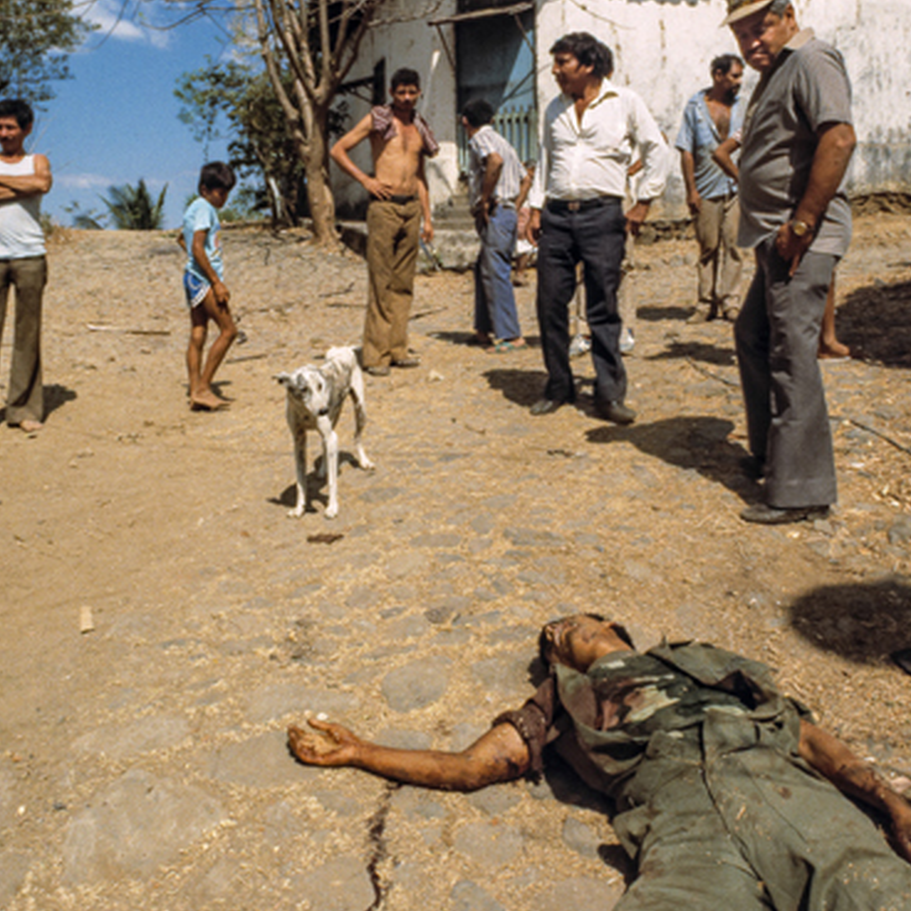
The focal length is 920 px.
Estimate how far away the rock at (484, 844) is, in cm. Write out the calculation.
Edge pixels: (455, 834), (519, 852)
True size ~ 16.5 cm
Apparent size = sqrt((519 - 455)**2 + (852 - 834)**2) = 66 px
Distance from the camera = focal length * true size / apparent size = 920 * 16.5 / 66 = 230.0 cm
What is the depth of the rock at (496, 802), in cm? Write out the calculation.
Edge pixels: (472, 806), (518, 791)
True size ~ 12.6 cm
Apparent size = sqrt((518 - 472)**2 + (806 - 791)**2) = 48 px
Distance from the camera = focal length * true size / apparent size = 920 * 12.6 / 48 = 241.5 cm
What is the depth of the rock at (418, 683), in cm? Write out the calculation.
Edge pixels: (381, 685), (447, 685)
True size ~ 20.3 cm
Apparent size = 447 - 381 = 66 px
Distance from the camera = focal length * true size / apparent size = 920 * 20.3 / 66 = 283.0 cm
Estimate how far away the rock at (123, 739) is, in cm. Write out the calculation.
Edge pixels: (74, 751), (187, 723)
True size ~ 33.7 cm
Apparent size = sqrt((187 - 74)**2 + (751 - 723)**2) = 116 px
Distance from the camera = focal length * true size / apparent size = 920 * 33.7 / 116 = 267.3 cm
